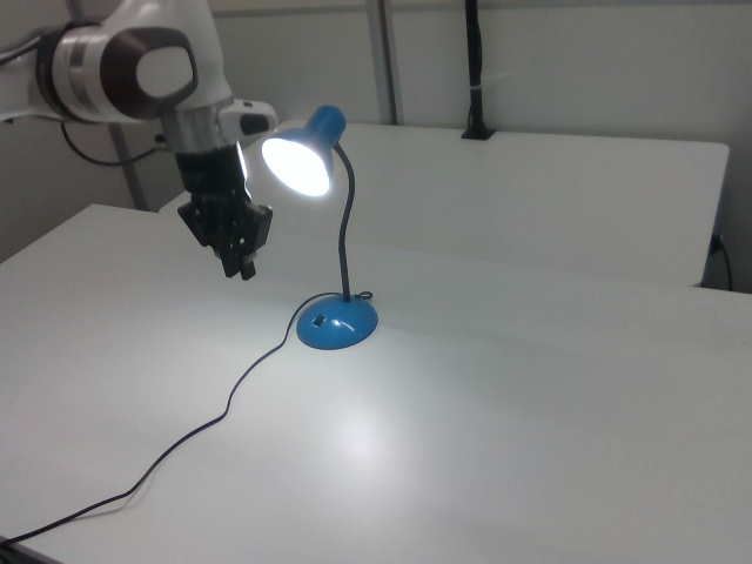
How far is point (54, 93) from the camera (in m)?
0.722
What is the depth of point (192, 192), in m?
0.839
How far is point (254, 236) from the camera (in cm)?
86.0
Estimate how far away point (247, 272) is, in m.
0.906
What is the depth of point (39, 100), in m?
0.735
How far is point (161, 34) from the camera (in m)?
0.710
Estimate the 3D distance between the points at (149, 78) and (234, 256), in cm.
28.6
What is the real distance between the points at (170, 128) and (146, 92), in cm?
10.0
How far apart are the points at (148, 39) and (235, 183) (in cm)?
19.8
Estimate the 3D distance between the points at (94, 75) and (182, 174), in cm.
17.7
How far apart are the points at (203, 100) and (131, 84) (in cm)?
10.6
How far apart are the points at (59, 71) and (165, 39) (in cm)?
10.8
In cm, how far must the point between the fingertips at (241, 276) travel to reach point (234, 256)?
2.8
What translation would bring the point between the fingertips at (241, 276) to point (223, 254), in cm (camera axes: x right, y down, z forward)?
-1.9, -2.8, -1.8
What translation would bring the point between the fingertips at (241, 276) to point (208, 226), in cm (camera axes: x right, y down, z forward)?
-3.3, -6.2, -4.2
